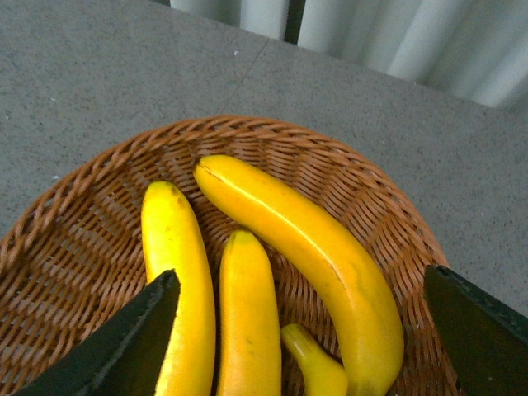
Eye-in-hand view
left-right and up-down from the gripper axis to the banana located at 351,285: 4.3 centimeters right, 7.1 centimeters down
remaining gripper advance to the banana located at 351,285: 6.9 centimeters
the brown woven wicker basket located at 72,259 lateral offset from the jaws: 12.9 centimeters left
